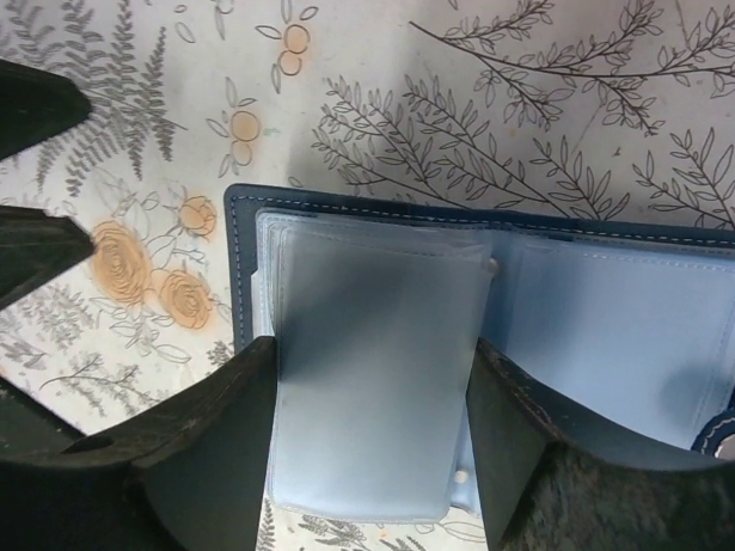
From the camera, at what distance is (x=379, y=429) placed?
0.484ft

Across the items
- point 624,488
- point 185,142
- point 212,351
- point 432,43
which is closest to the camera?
point 624,488

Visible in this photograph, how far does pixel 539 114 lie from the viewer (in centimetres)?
14.9

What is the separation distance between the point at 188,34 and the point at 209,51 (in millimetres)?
11

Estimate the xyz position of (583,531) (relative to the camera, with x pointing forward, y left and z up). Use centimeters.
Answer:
(6.3, -2.7, -3.2)

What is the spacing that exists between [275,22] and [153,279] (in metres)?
0.12

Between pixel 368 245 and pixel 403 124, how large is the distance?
54 mm

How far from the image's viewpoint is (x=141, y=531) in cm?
6.1

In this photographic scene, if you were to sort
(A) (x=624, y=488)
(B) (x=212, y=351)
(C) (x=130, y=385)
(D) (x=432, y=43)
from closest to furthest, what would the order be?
(A) (x=624, y=488) < (D) (x=432, y=43) < (B) (x=212, y=351) < (C) (x=130, y=385)

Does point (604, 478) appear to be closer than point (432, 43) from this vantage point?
Yes

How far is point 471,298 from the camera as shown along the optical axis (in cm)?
13.4

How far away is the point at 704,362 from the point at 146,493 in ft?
0.44

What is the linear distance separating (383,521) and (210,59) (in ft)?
0.56

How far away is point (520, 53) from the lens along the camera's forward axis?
0.484 ft

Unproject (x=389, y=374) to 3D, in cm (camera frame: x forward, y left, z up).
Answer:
(14.2, -0.6, -2.7)

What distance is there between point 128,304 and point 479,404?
0.607 ft

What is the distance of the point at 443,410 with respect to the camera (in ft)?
0.47

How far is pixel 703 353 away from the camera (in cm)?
13.1

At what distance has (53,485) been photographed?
4.5 centimetres

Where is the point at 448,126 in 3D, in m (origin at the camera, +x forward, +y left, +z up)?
(0.161, -0.025, 0.046)

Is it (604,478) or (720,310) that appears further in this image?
(720,310)

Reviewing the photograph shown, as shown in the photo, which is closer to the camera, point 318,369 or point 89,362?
point 318,369

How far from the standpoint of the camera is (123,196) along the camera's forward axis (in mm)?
227
